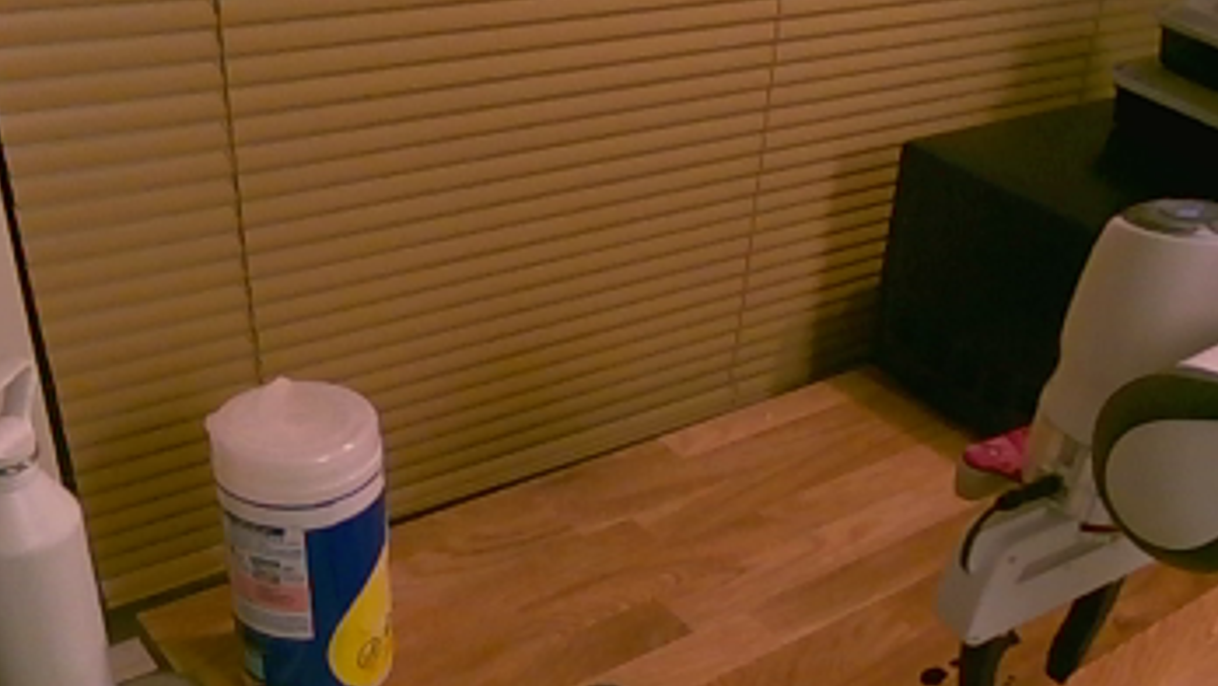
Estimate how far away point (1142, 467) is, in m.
0.646
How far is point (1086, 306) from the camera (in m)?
0.742
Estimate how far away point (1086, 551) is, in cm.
83.4
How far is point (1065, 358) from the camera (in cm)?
76.5
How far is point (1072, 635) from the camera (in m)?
0.926
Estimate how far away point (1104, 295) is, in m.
0.730
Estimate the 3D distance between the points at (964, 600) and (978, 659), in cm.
8.1
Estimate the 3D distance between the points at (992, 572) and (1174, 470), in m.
0.162
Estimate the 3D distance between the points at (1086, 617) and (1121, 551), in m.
0.070
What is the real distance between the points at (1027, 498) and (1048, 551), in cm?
4.0
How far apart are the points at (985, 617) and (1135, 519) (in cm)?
15.9
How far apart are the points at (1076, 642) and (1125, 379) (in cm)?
24.7
